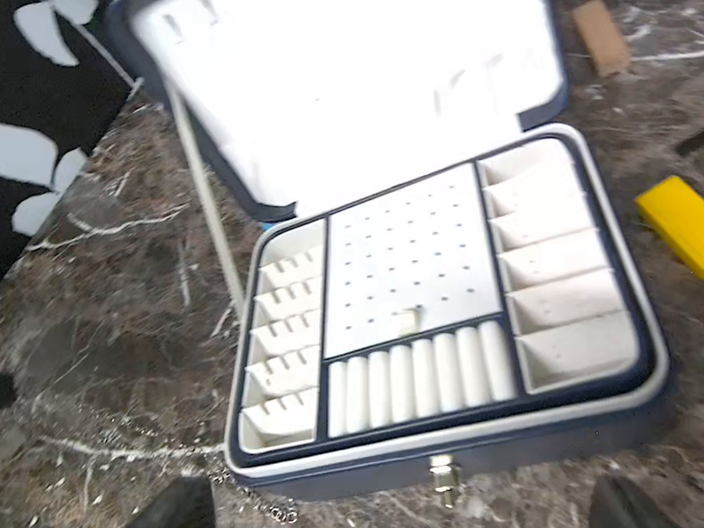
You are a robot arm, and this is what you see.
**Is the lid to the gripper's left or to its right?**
Left

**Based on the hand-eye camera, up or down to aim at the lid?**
Up

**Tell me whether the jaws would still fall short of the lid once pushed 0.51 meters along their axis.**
No

